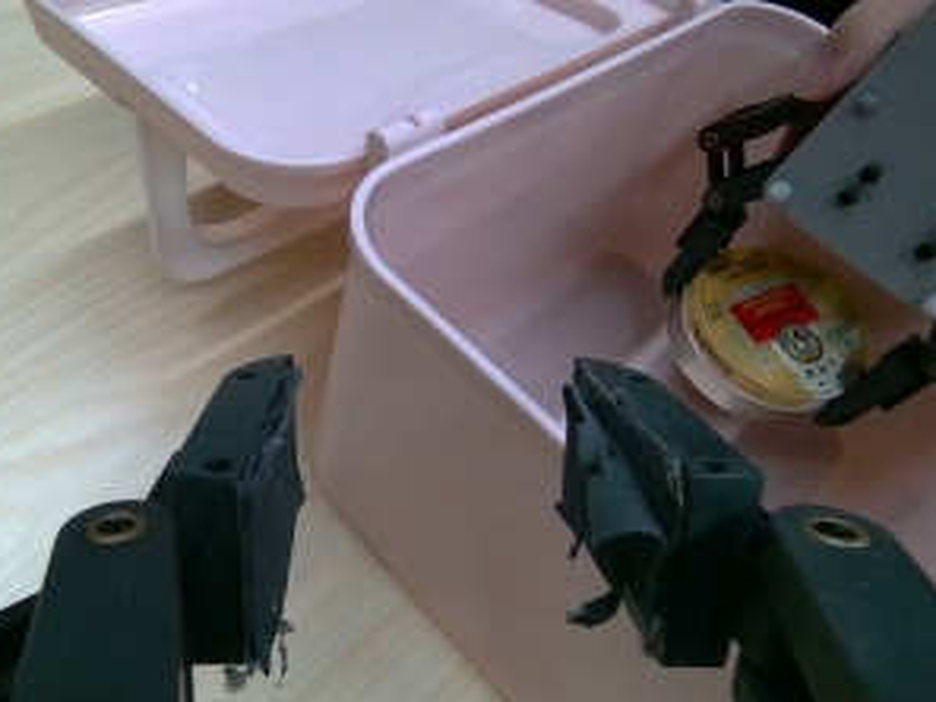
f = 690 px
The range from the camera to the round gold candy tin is 26.4 centimetres.
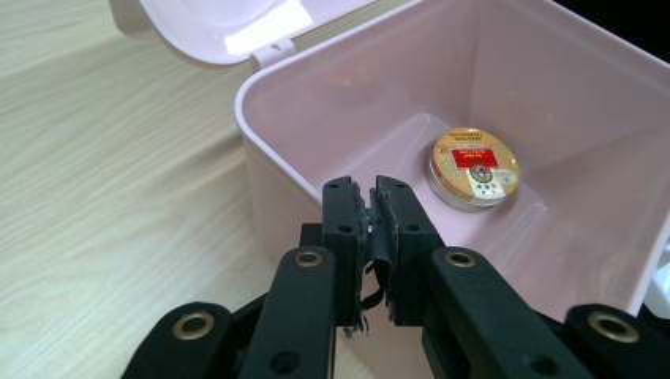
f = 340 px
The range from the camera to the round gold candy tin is 26.8 centimetres.
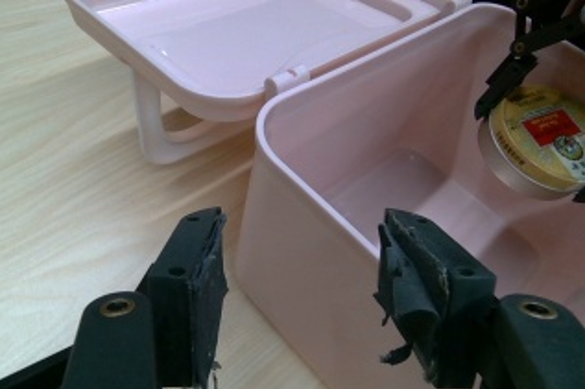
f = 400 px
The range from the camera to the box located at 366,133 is 26.9 centimetres.
